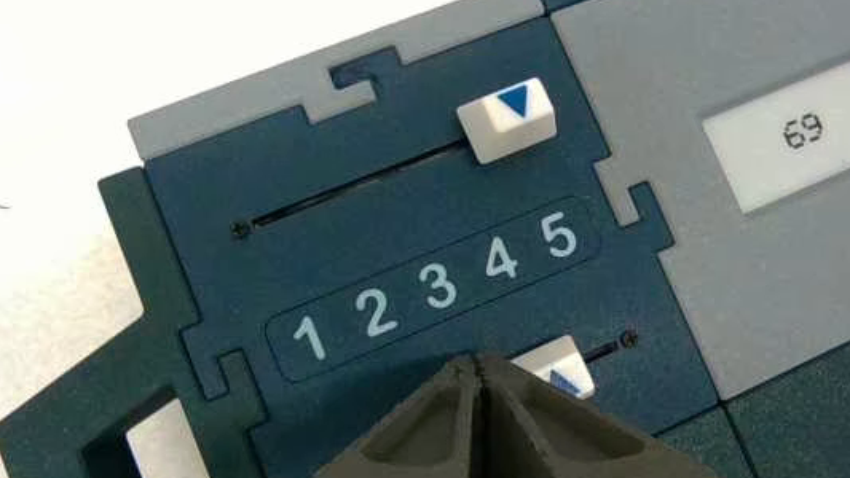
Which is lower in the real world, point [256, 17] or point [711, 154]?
Point [256, 17].
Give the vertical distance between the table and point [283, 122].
8.7 cm.
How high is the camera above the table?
23.8 cm.
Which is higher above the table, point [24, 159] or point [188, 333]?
Point [188, 333].
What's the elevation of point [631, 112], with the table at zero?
8.6 cm.
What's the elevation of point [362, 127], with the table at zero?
8.7 cm.
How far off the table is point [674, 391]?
8.7 cm.
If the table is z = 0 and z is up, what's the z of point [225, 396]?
8.7 cm.
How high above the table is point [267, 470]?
8.8 cm.
